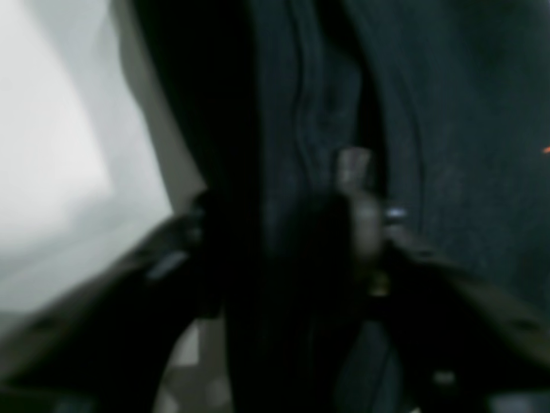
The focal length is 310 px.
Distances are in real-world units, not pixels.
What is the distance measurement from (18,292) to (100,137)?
0.169 feet

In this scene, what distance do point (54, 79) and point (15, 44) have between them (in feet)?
0.04

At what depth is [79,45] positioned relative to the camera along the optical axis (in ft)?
0.33

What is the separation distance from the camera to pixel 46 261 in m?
0.10

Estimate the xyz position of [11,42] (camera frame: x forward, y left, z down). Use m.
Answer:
(0.094, 0.078, -0.048)

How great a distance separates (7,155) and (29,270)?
0.112 ft

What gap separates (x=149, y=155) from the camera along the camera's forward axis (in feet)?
0.35

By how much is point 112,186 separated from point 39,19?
5.4cm

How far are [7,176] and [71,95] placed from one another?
3.0cm

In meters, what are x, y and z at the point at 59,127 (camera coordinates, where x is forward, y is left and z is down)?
(0.098, 0.066, -0.024)

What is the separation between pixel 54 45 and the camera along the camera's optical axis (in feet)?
0.32

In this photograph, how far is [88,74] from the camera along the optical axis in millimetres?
101

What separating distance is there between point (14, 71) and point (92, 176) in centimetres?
3.7

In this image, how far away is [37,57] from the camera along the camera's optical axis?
96 mm

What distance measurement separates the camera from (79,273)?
3.88 inches

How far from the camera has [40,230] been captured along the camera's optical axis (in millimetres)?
95

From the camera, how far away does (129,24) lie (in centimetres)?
10.6

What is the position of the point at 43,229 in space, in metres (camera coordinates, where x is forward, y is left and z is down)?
(0.095, 0.069, 0.007)
